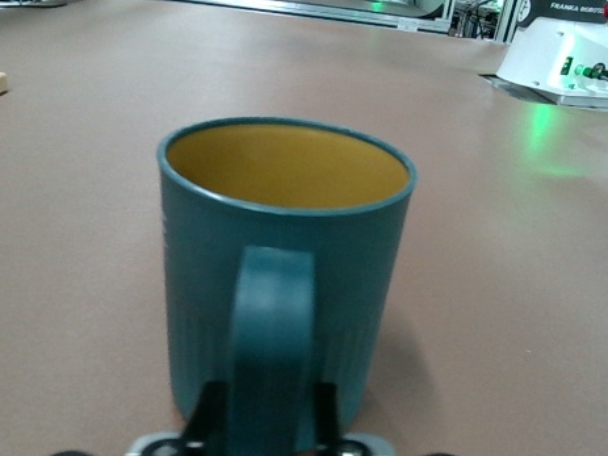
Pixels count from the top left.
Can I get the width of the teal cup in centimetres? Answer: Roughly 6.7 centimetres.
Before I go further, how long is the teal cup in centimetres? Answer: Roughly 11.7 centimetres.
